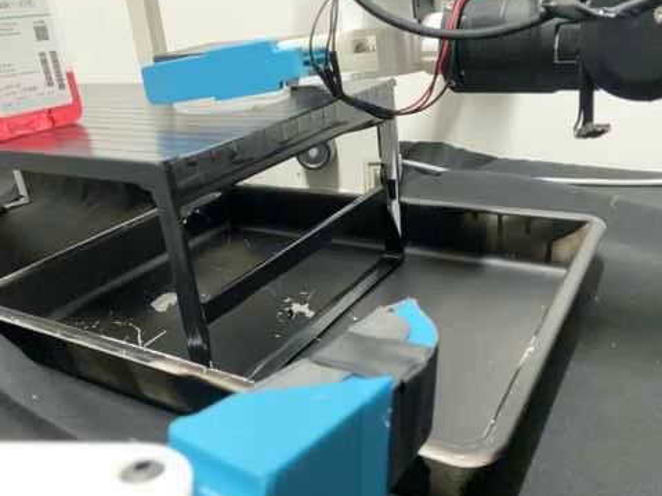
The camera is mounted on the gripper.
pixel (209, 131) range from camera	348 millimetres
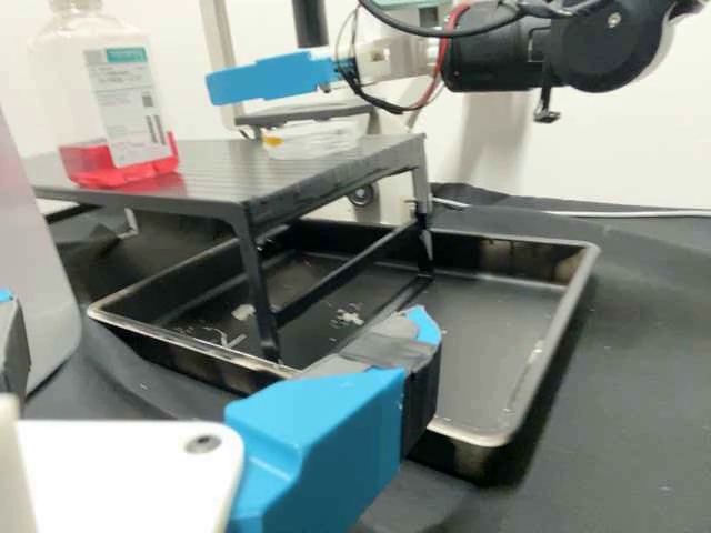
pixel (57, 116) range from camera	392 millimetres
